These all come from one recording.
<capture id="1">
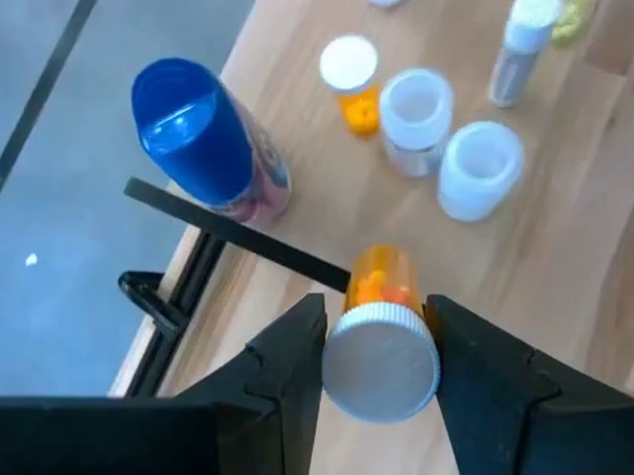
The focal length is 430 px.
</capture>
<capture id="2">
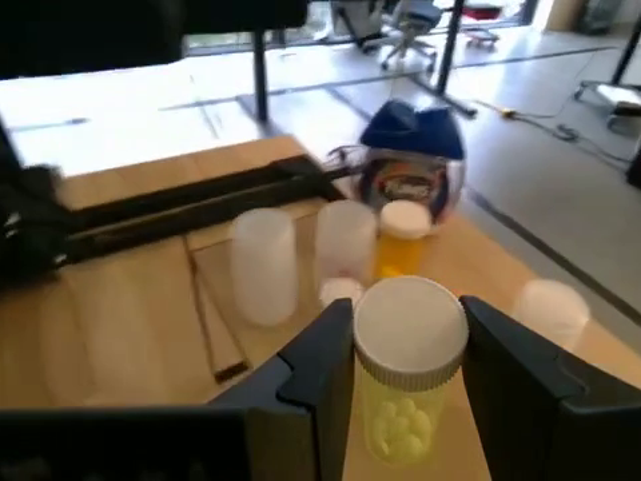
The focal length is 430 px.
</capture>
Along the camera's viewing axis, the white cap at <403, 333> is 9 cm out.
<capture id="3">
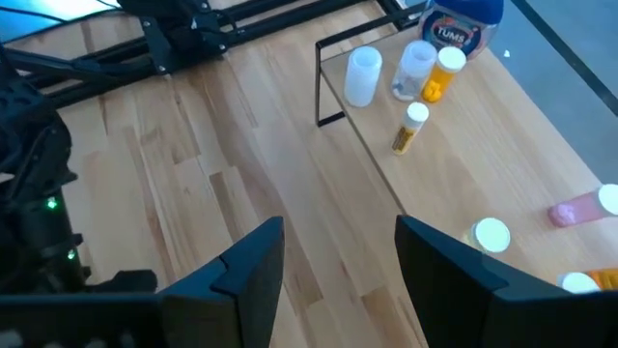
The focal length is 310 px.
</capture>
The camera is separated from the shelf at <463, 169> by 32 cm.
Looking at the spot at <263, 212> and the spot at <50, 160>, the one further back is the spot at <263, 212>.
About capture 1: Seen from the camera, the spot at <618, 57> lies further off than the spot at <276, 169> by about 14 cm.
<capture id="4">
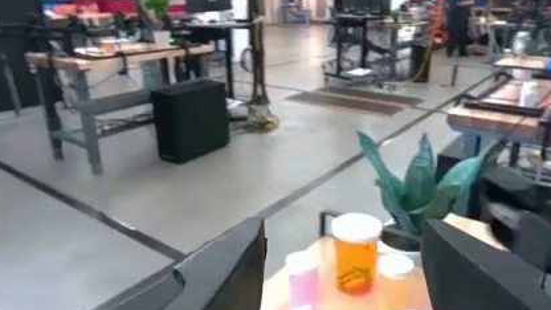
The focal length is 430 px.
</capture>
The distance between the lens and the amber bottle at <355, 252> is 40 cm.
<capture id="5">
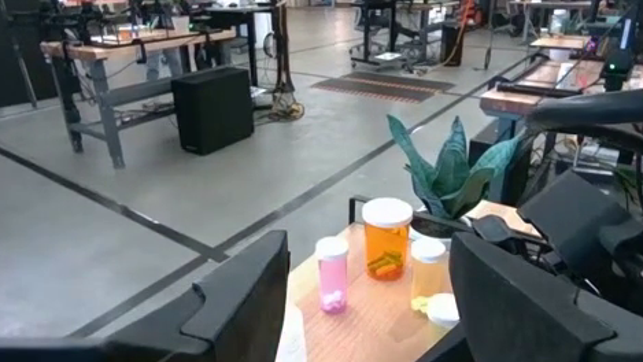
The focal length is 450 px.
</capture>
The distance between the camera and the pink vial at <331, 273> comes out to 37 cm.
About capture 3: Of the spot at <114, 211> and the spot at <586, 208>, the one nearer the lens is the spot at <586, 208>.
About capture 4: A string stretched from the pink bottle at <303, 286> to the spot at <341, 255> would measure 6 cm.
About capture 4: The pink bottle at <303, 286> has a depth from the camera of 36 cm.
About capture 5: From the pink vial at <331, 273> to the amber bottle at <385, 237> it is 7 cm.
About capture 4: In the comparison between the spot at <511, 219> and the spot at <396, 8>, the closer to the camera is the spot at <511, 219>.
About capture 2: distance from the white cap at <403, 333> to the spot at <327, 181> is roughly 53 cm
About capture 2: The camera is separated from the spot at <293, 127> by 265 cm.
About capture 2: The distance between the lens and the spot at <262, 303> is 24 cm.
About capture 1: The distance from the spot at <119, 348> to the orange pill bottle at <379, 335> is 148 cm.
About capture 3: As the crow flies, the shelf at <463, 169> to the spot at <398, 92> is 11 cm.
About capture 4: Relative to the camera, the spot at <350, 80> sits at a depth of 580 cm.
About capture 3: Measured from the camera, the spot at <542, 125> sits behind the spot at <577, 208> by 7 cm.
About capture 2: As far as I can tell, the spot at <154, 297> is 47 cm from the camera.
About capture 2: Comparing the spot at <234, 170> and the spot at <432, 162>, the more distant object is the spot at <234, 170>.
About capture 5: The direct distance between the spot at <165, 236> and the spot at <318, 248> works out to 223 cm.
